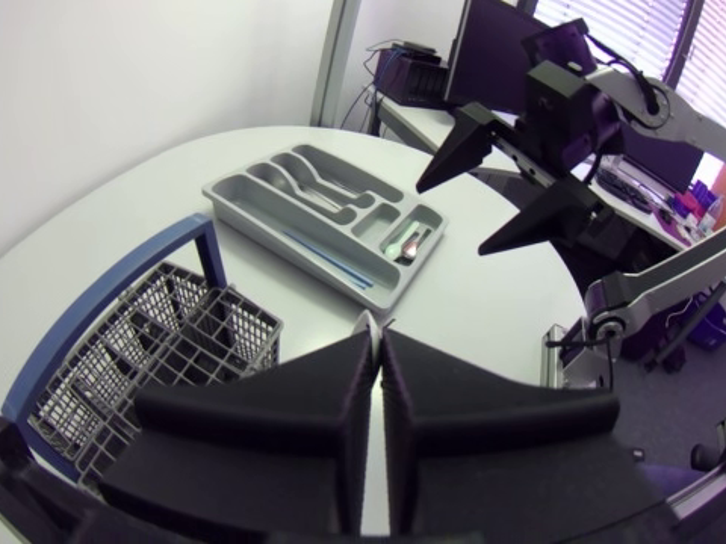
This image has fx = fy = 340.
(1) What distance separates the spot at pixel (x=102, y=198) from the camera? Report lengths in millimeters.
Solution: 520 millimeters
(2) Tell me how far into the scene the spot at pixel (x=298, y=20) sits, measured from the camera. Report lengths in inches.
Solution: 35.0 inches
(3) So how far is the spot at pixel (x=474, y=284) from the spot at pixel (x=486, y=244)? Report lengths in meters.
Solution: 0.356 meters
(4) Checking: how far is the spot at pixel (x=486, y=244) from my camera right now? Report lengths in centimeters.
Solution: 22.1 centimeters
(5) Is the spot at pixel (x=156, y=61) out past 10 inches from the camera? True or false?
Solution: true
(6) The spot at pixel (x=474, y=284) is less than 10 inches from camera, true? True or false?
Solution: false
